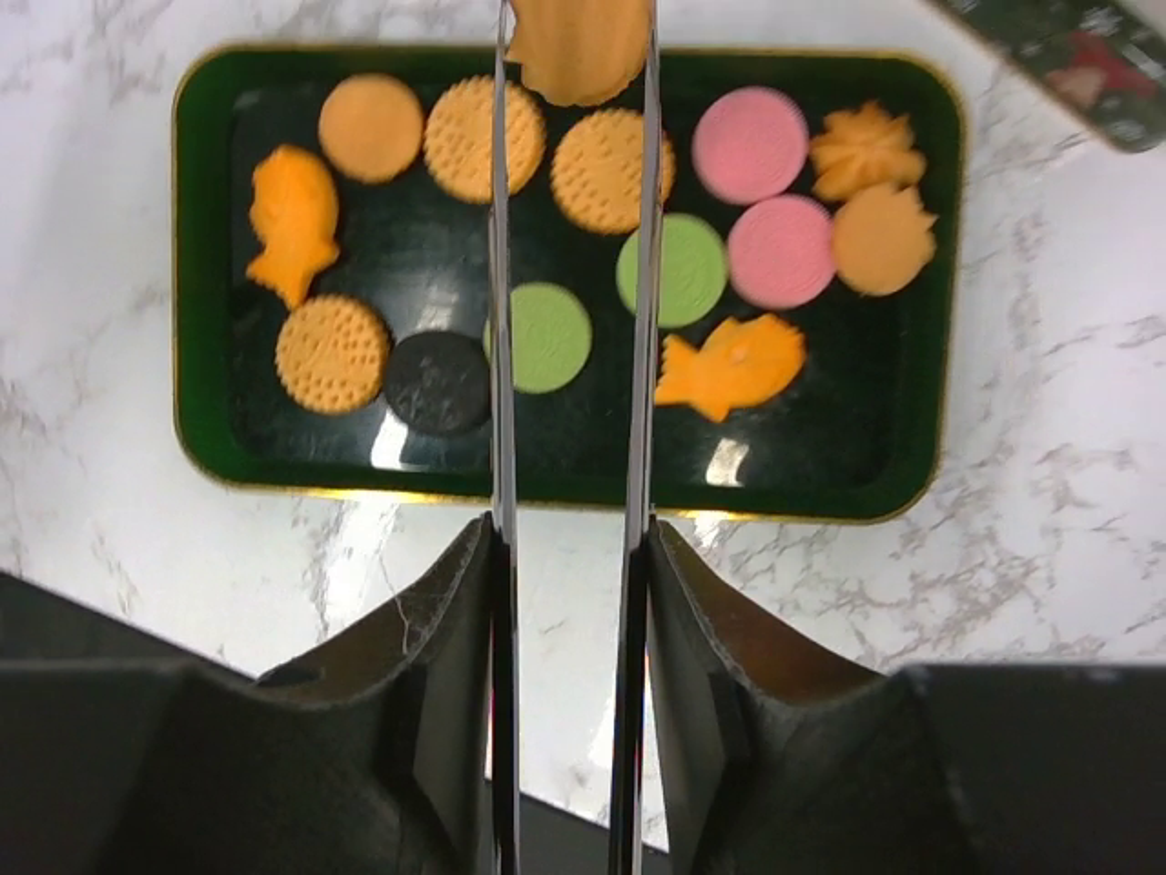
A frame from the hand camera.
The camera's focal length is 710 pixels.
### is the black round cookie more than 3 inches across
no

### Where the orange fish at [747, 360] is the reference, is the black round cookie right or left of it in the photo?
left

